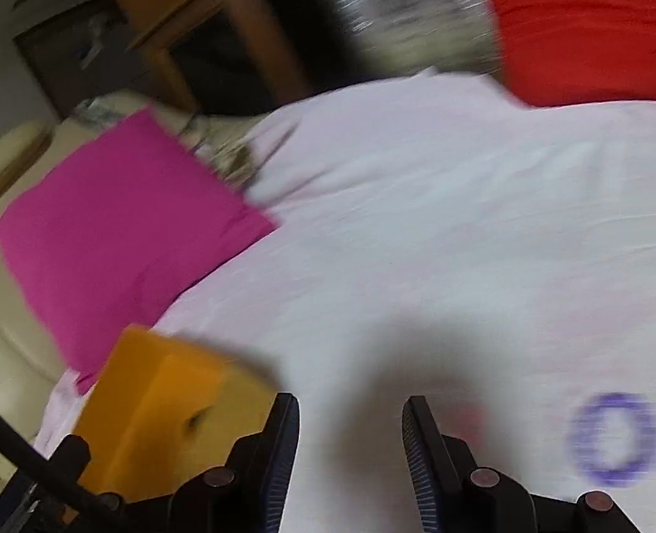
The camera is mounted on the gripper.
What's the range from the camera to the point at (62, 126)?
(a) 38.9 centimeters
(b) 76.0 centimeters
(b)
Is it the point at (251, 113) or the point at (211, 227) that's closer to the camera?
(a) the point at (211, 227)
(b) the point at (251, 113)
(a)
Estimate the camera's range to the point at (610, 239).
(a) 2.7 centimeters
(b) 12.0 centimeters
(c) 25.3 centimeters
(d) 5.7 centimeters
(c)
